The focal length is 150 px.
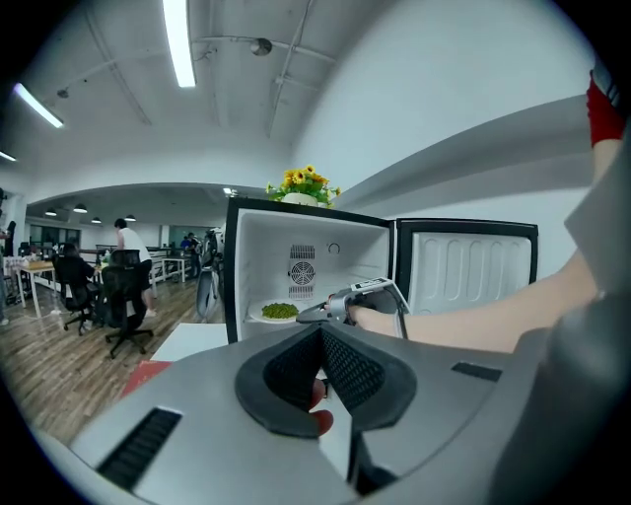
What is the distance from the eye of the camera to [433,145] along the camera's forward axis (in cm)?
33.1

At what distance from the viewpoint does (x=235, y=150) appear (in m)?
2.026

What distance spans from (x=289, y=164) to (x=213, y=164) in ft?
4.176

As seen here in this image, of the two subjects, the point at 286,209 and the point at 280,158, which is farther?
the point at 280,158

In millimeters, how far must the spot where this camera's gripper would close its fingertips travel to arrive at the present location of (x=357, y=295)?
120

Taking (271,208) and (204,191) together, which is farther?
(204,191)

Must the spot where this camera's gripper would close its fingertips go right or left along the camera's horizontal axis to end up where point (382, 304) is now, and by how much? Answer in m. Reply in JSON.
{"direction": "right", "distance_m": 0.096}

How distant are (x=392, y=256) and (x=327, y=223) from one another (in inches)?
7.87

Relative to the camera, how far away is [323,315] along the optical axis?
234 millimetres

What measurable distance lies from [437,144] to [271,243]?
62.0 cm

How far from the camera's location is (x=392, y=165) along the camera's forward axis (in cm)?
48.7

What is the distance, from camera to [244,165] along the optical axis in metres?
2.101

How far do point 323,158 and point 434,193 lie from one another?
884 mm

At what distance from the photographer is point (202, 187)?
2.052 meters

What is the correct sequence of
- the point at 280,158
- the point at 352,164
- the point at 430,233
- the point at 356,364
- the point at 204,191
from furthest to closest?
the point at 204,191, the point at 280,158, the point at 352,164, the point at 430,233, the point at 356,364

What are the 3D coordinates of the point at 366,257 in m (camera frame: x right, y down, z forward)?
(0.160, 0.022, 0.469)

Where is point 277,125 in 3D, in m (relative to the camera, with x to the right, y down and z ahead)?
(-0.630, -2.015, 1.937)

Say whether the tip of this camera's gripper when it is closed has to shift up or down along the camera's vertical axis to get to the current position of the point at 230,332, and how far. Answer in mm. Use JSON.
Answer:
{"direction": "down", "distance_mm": 113}

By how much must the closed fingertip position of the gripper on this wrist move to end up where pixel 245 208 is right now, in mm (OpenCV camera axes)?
(-146, -136, 158)

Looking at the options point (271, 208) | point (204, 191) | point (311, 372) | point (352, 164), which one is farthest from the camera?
point (204, 191)

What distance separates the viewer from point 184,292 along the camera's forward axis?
275.9cm

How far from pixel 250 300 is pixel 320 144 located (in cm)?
132.0

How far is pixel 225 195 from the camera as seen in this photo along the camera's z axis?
12.522 feet

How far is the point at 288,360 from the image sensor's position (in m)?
0.071

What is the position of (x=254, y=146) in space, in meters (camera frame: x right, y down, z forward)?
(-1.064, -1.800, 2.146)

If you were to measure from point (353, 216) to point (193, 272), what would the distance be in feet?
15.953

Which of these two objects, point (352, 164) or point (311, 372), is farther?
point (352, 164)
